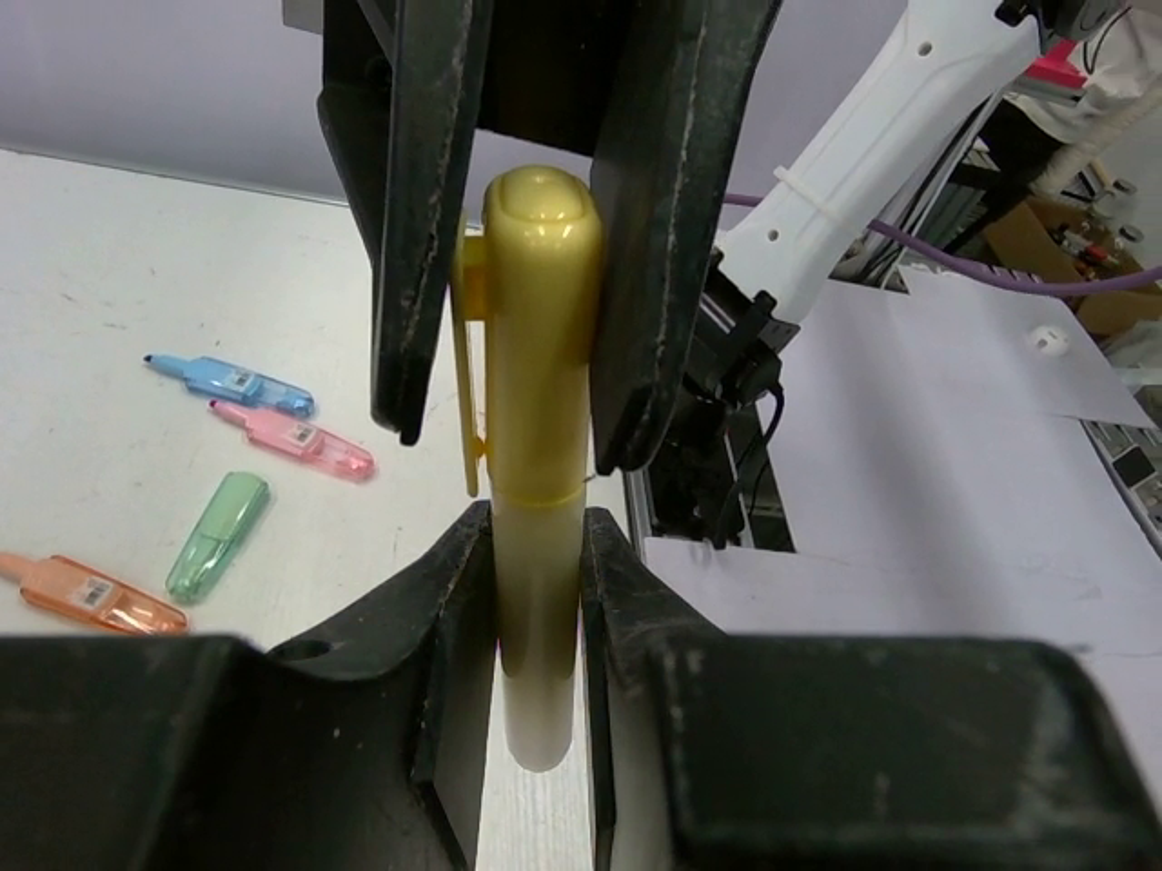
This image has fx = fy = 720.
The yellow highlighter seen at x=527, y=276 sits 8.4 centimetres from the camera.
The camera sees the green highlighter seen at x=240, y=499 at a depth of 43.0 centimetres.
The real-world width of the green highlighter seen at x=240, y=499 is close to 2.6 centimetres.
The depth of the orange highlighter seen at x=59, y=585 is 37.3 centimetres.
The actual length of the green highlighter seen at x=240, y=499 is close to 8.4 centimetres.
